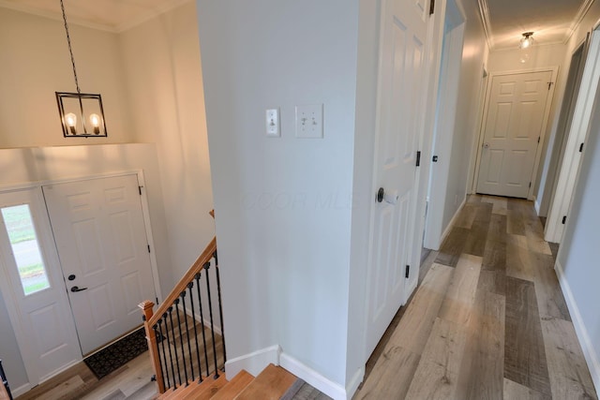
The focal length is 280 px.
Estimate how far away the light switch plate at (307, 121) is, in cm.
101.4
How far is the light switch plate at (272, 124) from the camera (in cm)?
110.9
